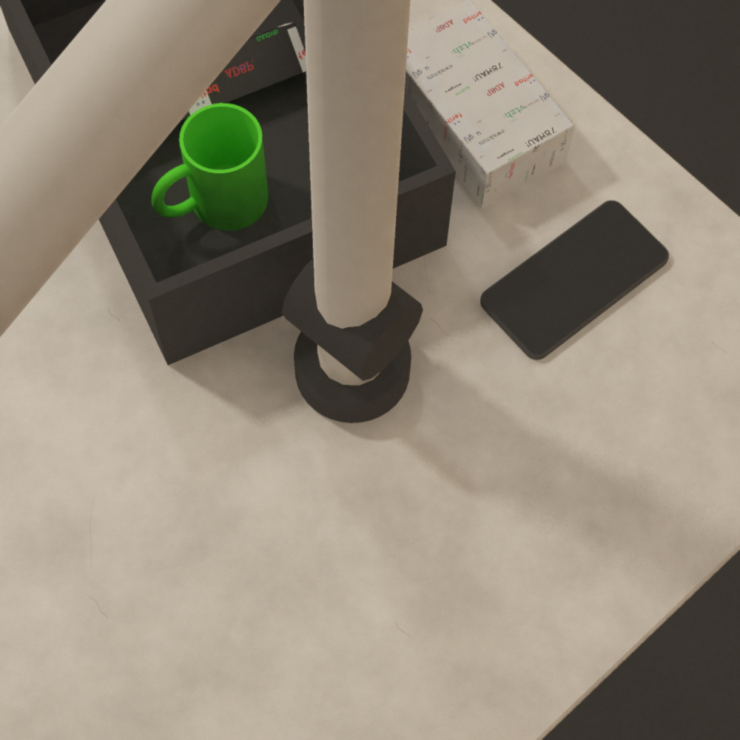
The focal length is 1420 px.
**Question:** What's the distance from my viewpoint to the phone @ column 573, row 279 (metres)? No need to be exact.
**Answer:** I'd say 1.2 m.

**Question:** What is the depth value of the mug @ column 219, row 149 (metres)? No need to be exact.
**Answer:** That's 1.2 m.

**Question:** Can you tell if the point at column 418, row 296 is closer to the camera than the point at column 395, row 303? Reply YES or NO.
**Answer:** NO

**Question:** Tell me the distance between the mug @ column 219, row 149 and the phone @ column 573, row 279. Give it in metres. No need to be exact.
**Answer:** About 0.3 m, straight-line.

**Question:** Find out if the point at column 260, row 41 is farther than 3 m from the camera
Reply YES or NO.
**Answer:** NO

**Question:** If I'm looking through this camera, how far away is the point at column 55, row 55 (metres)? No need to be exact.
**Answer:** Looks like 1.3 m.

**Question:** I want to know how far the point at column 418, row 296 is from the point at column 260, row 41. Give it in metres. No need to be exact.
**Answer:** Straight line: 0.3 m.

